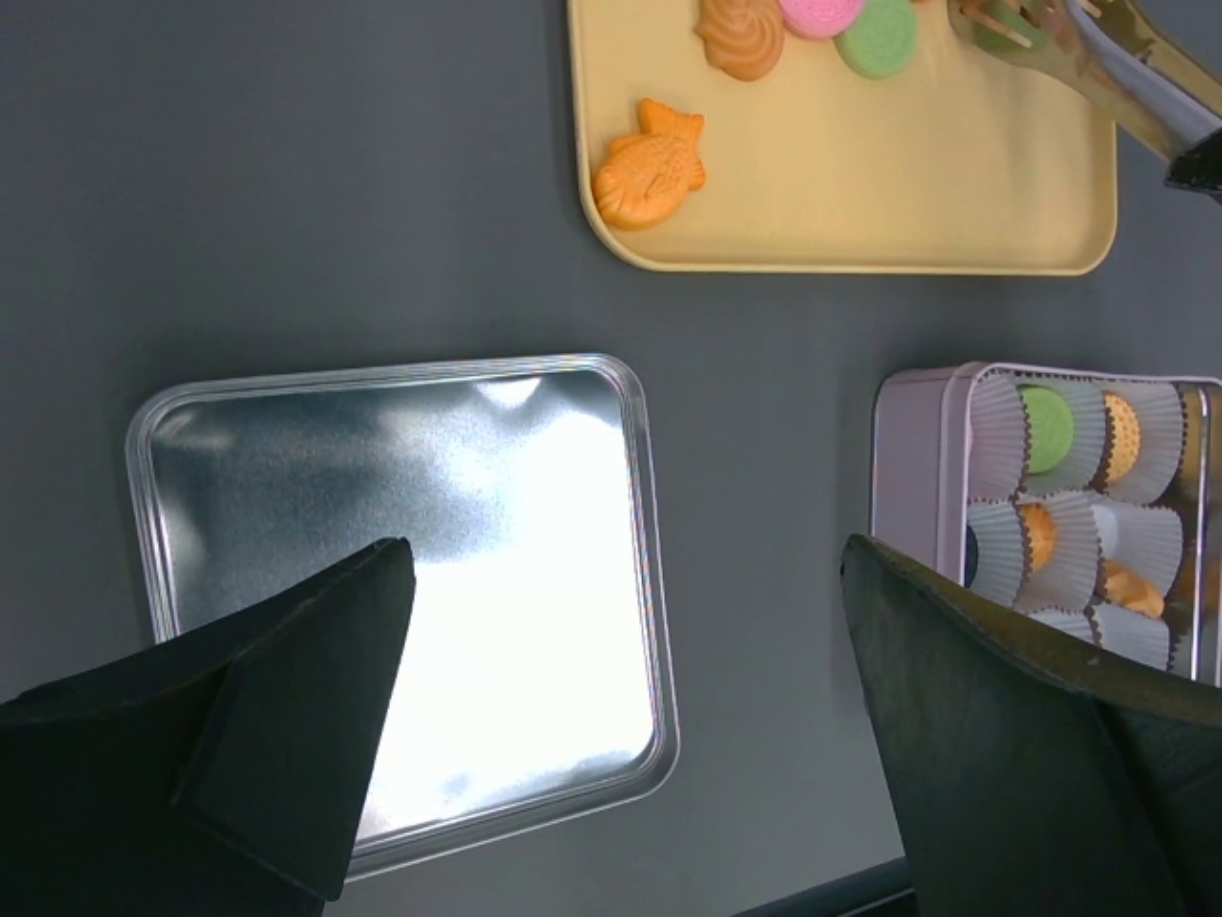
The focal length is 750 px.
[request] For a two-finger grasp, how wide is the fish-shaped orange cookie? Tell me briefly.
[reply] The fish-shaped orange cookie: about 4.1cm.
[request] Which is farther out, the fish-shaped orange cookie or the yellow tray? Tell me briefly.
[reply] The farther one is the yellow tray.
